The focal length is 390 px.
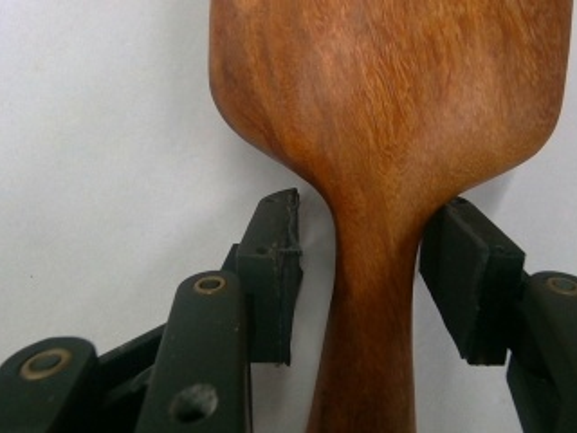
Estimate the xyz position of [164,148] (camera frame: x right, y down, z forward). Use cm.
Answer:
(-3.5, -1.9, 11.5)

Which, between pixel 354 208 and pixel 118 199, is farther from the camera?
pixel 118 199

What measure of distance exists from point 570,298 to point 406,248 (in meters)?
0.028

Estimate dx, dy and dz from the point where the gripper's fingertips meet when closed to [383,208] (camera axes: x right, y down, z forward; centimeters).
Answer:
(-0.1, -0.4, -3.6)

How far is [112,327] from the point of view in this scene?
0.354 feet

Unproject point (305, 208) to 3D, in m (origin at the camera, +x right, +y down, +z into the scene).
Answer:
(0.005, -0.002, 0.107)

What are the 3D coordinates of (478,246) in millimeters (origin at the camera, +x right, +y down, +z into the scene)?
(32, 5, 64)

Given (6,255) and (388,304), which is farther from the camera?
(6,255)

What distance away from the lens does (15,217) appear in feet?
0.368

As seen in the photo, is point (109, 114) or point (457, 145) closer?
point (457, 145)

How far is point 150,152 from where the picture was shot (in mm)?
115

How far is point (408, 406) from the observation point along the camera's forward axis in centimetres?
7.7

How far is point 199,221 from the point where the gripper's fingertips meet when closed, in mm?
44

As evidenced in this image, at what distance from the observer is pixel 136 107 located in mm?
117

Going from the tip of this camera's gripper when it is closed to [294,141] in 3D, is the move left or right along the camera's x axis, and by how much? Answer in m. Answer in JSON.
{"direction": "left", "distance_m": 0.018}

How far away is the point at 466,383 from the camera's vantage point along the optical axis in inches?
4.18

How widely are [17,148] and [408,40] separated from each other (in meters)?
0.108

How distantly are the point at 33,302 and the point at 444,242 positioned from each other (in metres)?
0.105

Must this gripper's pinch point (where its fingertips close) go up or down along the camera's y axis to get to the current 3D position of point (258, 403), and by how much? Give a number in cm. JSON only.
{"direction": "down", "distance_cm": 4.8}

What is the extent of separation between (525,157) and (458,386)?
0.219 ft

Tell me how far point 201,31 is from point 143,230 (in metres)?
0.062

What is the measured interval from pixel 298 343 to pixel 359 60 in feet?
0.243

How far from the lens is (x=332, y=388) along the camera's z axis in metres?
0.078

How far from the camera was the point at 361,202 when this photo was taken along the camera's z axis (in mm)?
74

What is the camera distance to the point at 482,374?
10.7 cm
